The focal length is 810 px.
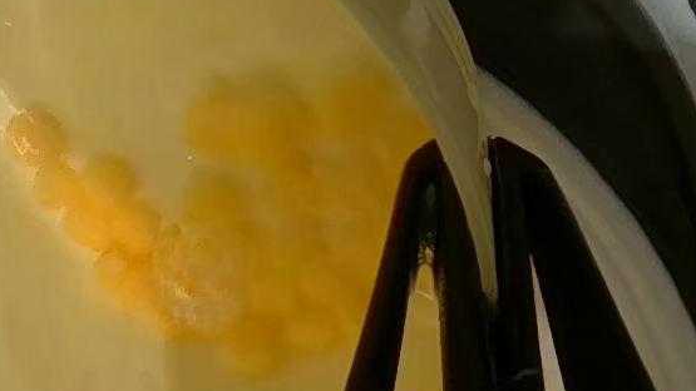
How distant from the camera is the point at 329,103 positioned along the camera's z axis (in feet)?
0.519

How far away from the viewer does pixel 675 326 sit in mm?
148

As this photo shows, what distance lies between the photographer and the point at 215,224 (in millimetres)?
171

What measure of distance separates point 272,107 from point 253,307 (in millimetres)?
42

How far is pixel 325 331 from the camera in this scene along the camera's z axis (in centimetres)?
16.8

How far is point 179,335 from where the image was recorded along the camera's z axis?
0.578ft

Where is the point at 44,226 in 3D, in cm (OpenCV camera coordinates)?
(-6.4, 0.6, 17.5)

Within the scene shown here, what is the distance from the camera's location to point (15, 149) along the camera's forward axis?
0.173 meters

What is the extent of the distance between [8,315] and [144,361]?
0.095 ft

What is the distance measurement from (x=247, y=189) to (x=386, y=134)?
34 millimetres

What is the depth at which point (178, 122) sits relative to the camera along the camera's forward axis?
0.556 feet

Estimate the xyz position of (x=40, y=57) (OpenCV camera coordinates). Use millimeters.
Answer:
(-61, -28, 167)

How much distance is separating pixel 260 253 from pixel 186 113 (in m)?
0.033

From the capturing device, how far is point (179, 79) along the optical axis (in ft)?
0.546

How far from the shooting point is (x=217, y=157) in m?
0.169

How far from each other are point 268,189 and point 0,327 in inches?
2.40

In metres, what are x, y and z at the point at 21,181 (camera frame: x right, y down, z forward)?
(-0.068, -0.003, 0.174)
